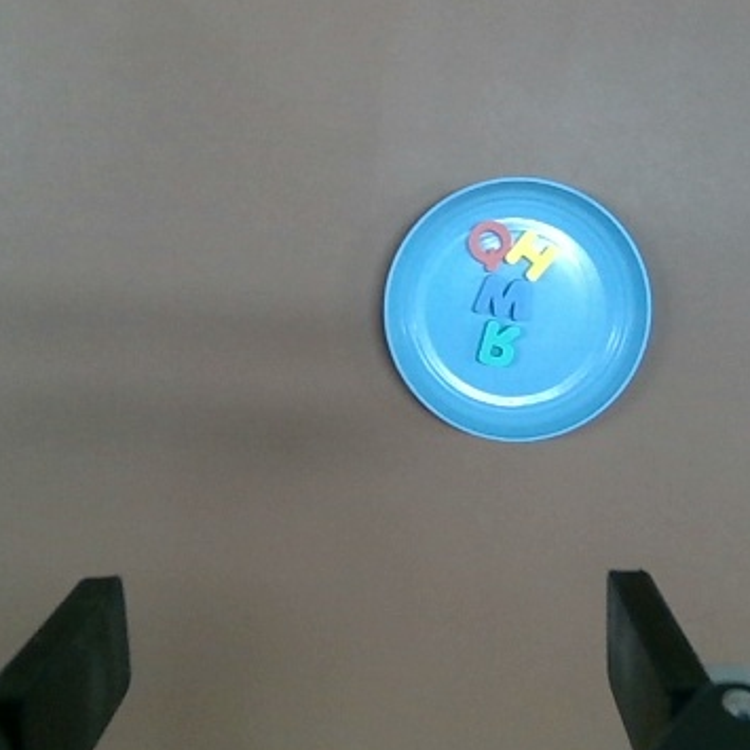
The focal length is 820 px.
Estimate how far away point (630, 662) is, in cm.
13.2
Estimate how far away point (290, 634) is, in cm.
65.4
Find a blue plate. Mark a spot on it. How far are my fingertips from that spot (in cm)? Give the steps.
Where the fingertips would meet: pixel (368, 584), depth ≈ 16.4 cm
Blue plate: pixel (518, 303), depth ≈ 62.3 cm
Forward = object depth - fingertip depth = 62.3 - 16.4 = 45.9 cm
Right of the fingertips ≈ 8.4 cm
Down from the fingertips ≈ -4.7 cm
Total distance = √(forward² + right² + down²) = √(45.9² + 8.4² + (-4.7)²) = 46.9 cm
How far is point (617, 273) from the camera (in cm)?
61.4
